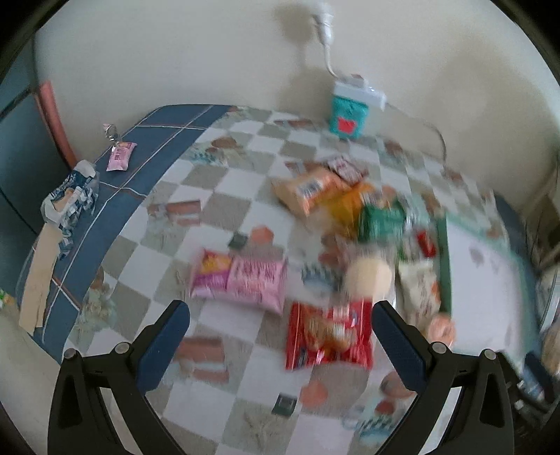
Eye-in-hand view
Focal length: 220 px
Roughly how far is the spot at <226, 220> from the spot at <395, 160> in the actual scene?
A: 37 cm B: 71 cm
A
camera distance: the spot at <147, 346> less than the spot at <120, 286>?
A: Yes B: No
A
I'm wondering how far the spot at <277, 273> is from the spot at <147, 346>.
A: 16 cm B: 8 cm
A
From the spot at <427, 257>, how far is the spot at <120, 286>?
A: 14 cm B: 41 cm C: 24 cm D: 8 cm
B
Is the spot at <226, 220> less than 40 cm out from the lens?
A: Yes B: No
A
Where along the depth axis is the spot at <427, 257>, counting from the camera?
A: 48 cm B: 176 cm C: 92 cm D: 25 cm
D
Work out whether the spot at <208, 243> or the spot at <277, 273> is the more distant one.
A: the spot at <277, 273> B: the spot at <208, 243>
B
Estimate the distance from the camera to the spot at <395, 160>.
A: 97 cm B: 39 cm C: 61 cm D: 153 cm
B
